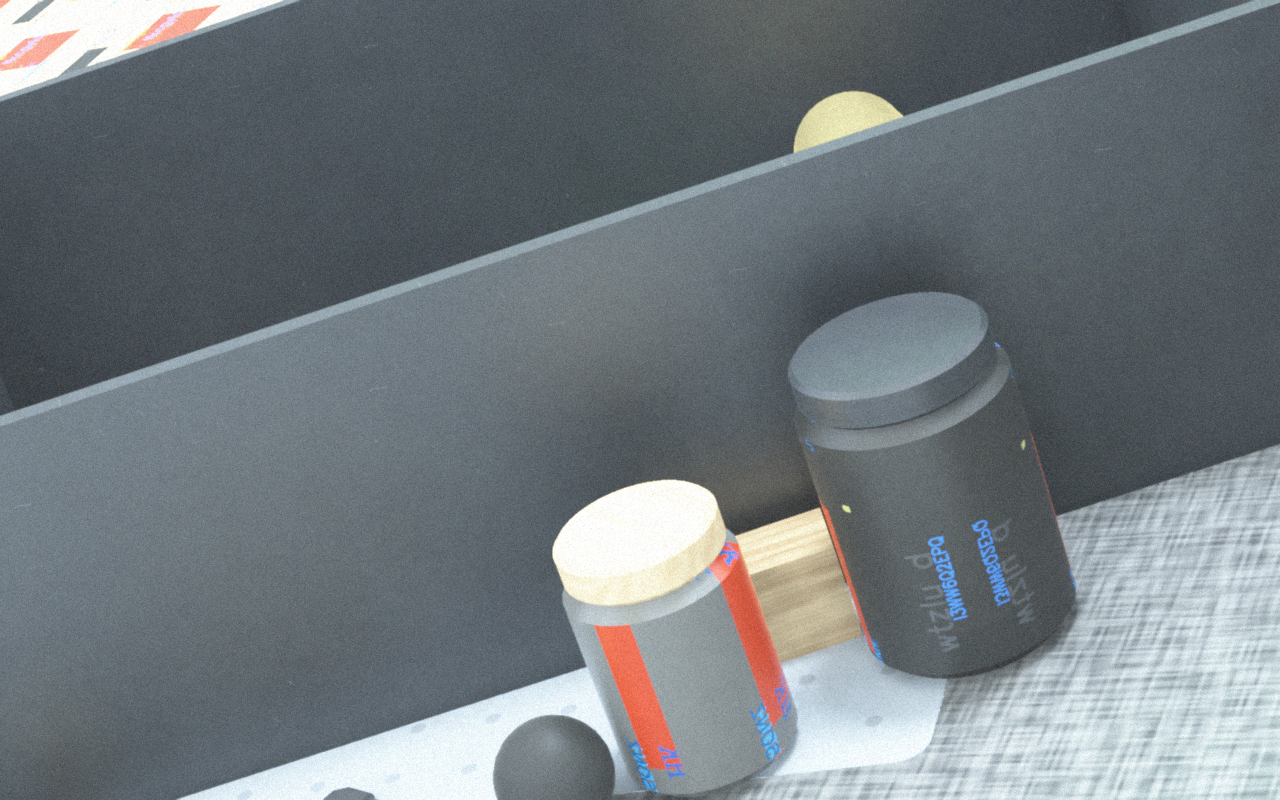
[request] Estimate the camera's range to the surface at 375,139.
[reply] About 148.7 centimetres.
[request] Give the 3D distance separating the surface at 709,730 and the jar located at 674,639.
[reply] About 3.8 centimetres.
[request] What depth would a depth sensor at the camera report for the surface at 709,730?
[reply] About 105.0 centimetres.
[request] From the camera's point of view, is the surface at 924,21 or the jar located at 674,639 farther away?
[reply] The surface at 924,21.
